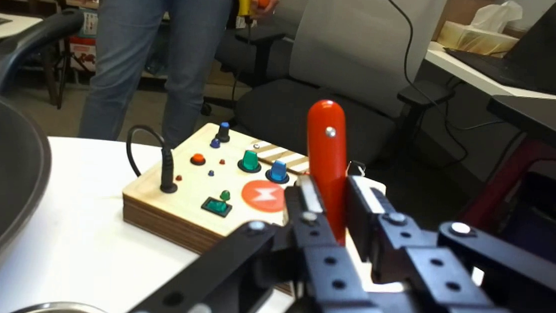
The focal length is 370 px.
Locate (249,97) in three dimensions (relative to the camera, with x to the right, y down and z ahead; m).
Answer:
(-0.098, -0.205, 1.272)

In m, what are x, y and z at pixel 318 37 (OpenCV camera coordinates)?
(0.153, -0.452, 1.414)

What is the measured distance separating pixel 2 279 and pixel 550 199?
1.291m

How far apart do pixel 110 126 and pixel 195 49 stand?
1.195 feet

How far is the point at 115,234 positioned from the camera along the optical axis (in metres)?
0.285

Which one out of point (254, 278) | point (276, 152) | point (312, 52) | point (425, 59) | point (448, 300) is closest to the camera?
point (448, 300)

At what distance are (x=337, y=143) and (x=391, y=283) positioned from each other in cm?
6.8

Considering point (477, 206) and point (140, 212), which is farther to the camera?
point (477, 206)

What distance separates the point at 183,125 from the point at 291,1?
732mm

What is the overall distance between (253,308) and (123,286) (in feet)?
0.550

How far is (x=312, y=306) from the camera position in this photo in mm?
88

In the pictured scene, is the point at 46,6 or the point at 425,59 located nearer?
the point at 425,59

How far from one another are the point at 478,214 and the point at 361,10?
2.548 feet

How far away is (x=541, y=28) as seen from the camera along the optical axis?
3.993ft

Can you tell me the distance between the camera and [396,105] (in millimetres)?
1346

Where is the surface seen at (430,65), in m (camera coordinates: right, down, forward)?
(0.522, -0.312, 1.296)

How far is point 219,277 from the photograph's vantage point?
9.7 centimetres

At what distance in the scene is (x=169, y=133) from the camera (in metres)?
1.261

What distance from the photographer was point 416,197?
5.664 ft

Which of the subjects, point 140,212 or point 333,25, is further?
point 333,25

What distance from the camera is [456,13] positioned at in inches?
51.99

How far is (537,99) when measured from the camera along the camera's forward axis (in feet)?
1.414

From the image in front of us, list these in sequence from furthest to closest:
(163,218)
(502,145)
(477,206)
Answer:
(502,145) > (477,206) > (163,218)
